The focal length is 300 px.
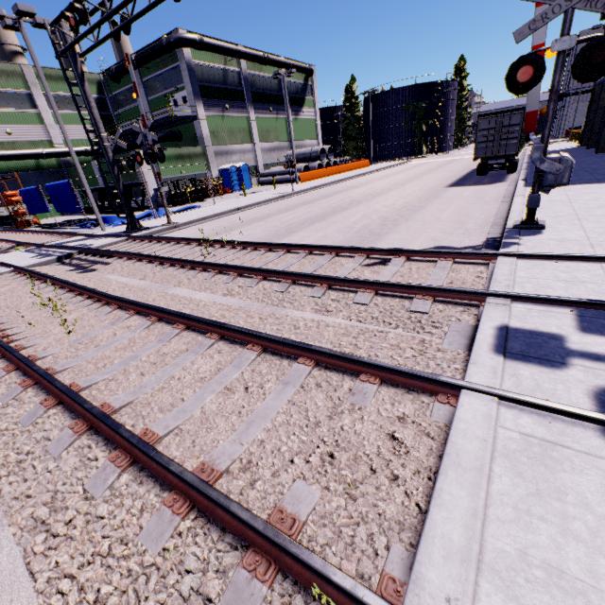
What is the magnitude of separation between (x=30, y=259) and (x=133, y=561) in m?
15.3

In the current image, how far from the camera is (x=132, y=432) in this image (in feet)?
10.2

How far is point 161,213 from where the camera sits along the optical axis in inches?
870

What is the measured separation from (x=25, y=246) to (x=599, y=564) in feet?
71.7

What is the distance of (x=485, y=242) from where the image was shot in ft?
26.2

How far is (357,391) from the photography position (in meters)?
3.49

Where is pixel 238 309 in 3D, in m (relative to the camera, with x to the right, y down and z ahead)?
(-1.32, 0.15, 6.26)

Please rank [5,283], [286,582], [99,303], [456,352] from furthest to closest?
1. [5,283]
2. [99,303]
3. [456,352]
4. [286,582]

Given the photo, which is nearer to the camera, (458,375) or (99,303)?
(458,375)

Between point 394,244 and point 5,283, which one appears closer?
point 394,244

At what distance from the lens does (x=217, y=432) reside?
328cm

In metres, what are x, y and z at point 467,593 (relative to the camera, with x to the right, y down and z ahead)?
(0.95, 1.68, 1.75)

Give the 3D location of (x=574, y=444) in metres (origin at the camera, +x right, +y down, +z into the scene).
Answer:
(2.24, 1.17, 2.49)

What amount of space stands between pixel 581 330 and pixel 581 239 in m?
4.30

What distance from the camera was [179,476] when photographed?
8.52ft

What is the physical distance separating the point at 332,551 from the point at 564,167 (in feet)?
29.8

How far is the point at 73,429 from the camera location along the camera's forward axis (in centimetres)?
348

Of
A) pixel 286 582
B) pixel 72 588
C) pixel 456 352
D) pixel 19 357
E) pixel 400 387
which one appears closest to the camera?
pixel 286 582

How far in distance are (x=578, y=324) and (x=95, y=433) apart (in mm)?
6111

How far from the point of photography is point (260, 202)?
21984 mm

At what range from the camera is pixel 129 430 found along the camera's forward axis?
3139 mm

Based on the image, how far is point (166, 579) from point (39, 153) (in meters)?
45.1

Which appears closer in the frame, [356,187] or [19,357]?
[19,357]
